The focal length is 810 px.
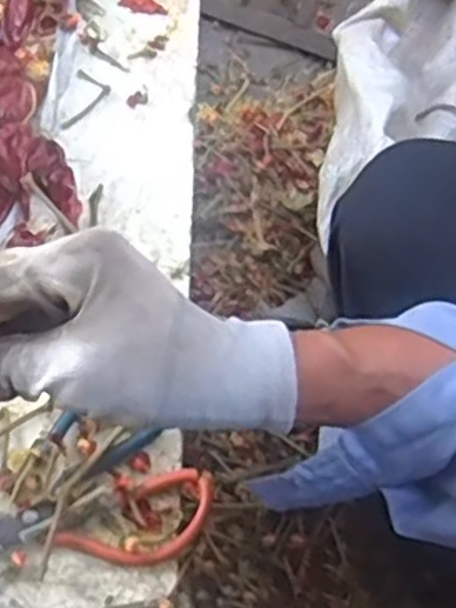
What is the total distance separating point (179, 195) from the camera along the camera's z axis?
2.092 ft

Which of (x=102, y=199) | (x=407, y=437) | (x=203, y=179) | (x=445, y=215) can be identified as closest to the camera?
(x=407, y=437)

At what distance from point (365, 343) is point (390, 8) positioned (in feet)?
1.52

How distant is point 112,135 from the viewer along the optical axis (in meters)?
0.66

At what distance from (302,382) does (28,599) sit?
252mm

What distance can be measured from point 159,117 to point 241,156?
1.058ft

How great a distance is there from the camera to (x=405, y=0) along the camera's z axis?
2.362 ft

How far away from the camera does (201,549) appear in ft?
2.17

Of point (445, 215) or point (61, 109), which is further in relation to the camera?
point (61, 109)

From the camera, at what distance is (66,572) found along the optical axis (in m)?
0.51

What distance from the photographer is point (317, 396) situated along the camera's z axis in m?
0.36

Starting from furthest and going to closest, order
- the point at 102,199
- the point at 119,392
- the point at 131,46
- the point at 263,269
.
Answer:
the point at 263,269 → the point at 131,46 → the point at 102,199 → the point at 119,392

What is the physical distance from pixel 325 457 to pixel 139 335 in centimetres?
11.0

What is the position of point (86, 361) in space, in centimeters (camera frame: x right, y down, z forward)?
(-5.6, 2.2, 32.4)

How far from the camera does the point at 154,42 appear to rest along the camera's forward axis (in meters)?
0.71

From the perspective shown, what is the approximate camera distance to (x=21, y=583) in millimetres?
507

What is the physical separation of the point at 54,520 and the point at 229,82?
706 mm

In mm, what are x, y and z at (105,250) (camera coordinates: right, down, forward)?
(-50, -23, 331)

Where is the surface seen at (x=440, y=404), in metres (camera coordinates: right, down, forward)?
(0.091, 0.042, 0.358)

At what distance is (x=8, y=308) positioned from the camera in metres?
0.33

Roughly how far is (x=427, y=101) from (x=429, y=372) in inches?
17.29

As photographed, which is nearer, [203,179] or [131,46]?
[131,46]

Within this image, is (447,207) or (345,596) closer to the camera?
(447,207)
